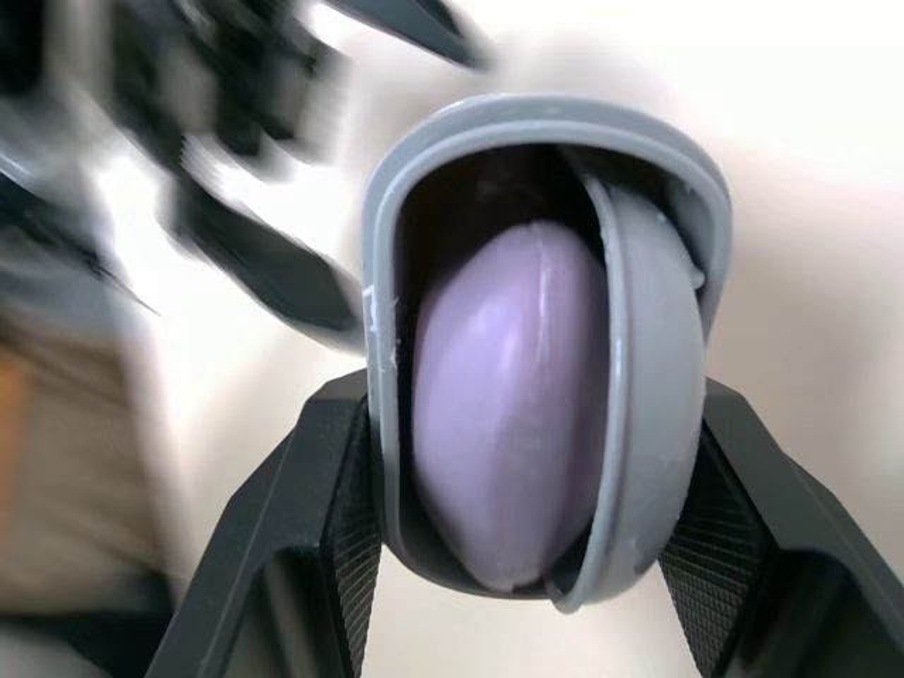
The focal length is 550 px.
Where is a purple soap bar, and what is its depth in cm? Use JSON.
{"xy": [513, 328], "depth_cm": 5.6}
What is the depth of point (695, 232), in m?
0.07
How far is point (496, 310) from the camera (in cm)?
5.8
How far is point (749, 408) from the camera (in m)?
0.07
